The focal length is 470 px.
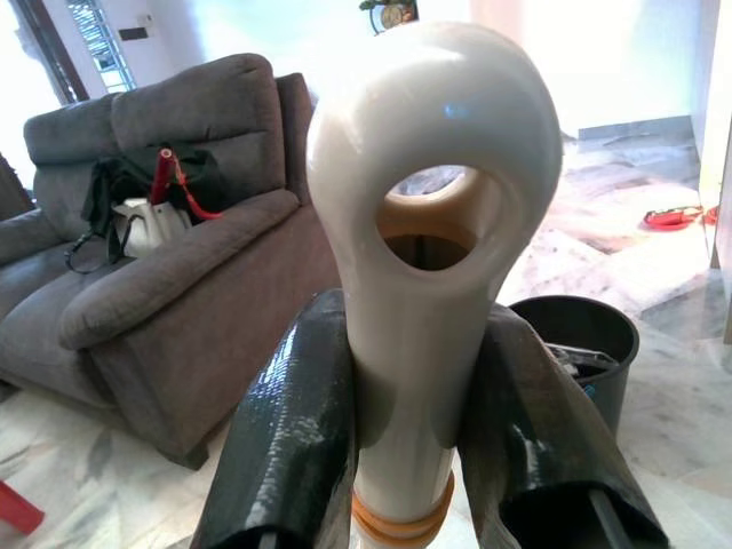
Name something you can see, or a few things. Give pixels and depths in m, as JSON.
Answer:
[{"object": "brush handle", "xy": [429, 228], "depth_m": 0.070}]

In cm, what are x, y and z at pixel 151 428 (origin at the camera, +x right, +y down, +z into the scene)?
(-48.8, 35.7, 103.7)

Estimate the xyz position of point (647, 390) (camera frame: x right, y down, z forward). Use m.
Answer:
(0.616, 0.268, 1.015)

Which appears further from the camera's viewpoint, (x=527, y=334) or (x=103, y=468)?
(x=103, y=468)

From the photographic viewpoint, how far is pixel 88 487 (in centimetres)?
115.5

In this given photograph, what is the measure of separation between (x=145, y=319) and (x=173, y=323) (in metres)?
0.05

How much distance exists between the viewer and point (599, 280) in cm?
142.0

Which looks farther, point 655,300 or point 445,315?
point 655,300

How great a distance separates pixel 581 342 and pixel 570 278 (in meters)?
0.56

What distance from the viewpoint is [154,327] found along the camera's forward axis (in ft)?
3.00

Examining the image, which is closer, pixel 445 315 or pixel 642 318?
pixel 445 315

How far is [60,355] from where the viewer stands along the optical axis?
1.04 meters

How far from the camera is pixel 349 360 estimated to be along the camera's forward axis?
0.232ft

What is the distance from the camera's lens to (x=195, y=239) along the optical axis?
1046 mm

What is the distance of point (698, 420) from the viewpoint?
928mm

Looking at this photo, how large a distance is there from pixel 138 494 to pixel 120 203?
0.76m

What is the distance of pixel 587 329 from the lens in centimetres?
94.9

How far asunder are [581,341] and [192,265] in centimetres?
83.1
